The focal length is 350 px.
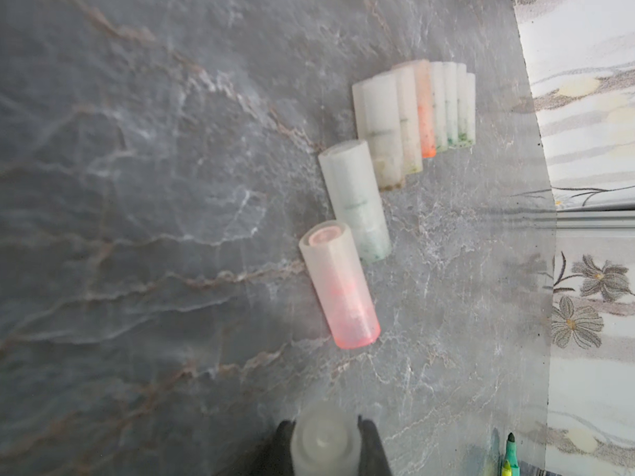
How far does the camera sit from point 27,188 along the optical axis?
56 mm

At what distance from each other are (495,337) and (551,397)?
56.2 cm

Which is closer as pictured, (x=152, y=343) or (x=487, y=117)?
(x=152, y=343)

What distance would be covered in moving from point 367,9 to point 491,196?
0.20 meters

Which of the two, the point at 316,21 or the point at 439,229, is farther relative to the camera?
the point at 439,229

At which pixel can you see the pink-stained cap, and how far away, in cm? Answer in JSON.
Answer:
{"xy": [339, 284], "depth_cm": 10.2}

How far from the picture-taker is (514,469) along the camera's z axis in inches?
12.29

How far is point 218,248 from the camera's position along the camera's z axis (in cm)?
8.2

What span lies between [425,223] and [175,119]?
13.3 cm

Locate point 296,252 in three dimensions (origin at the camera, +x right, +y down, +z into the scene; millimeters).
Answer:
(-6, 4, 103)

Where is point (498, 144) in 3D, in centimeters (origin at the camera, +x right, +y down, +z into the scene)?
(15.6, -7.5, 29.6)

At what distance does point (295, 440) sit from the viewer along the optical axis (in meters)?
0.08

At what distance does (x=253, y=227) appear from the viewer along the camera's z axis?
90mm

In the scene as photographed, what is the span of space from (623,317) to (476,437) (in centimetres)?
63.3

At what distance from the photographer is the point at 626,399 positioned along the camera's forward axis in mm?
630

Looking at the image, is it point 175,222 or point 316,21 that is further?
point 316,21

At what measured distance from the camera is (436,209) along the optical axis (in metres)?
0.19

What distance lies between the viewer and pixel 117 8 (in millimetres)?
65
